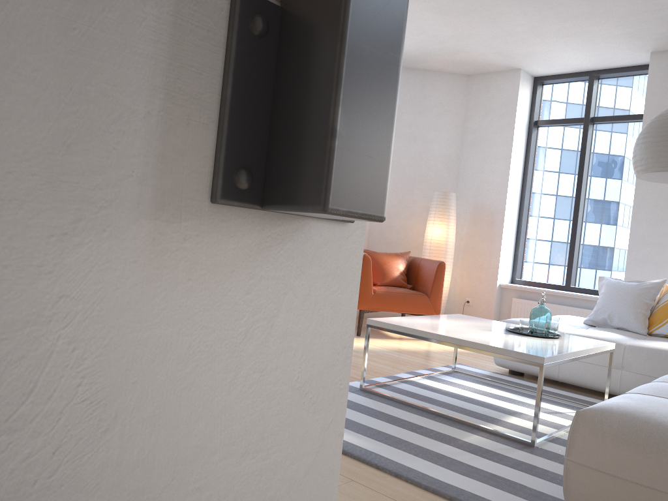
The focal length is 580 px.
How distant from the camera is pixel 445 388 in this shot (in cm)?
375

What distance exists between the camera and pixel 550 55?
590cm

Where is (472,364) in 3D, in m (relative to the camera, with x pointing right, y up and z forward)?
(1.13, -0.93, 4.70)

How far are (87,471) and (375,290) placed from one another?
5.30 metres

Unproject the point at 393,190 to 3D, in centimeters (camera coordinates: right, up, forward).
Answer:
(70, 71, 685)

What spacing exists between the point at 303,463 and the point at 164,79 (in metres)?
0.26

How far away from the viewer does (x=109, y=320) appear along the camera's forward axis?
281 mm

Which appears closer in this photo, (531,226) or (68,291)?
(68,291)

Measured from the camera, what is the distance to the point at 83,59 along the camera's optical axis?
0.26 m

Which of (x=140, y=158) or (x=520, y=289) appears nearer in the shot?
(x=140, y=158)

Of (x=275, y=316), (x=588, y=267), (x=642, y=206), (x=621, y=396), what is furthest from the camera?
(x=588, y=267)

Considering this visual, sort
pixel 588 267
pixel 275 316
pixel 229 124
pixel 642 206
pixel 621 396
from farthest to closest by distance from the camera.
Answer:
pixel 588 267 → pixel 642 206 → pixel 621 396 → pixel 275 316 → pixel 229 124

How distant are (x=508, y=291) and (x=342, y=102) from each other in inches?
258

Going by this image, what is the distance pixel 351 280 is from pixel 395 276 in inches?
216

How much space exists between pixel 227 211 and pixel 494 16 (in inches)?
213

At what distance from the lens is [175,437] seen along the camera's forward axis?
1.03 ft

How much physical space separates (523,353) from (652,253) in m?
3.38

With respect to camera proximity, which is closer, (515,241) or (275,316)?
(275,316)

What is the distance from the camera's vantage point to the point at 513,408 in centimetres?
342

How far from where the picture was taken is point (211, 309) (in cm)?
32

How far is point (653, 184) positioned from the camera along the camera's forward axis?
17.9 feet

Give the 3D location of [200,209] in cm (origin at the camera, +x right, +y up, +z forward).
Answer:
(-7, 2, 31)

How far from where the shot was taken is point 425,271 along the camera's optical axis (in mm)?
5845
